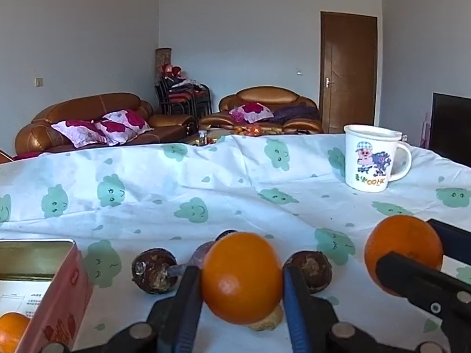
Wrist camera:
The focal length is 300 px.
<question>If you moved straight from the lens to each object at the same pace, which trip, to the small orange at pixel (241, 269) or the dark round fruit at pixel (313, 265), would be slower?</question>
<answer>the dark round fruit</answer>
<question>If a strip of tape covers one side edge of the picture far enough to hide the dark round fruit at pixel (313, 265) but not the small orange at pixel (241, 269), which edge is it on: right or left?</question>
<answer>right</answer>
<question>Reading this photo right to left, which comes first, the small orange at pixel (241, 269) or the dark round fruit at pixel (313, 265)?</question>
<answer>the dark round fruit</answer>
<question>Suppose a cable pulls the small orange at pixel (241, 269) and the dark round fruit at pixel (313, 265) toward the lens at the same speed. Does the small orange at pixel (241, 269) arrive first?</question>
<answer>yes</answer>
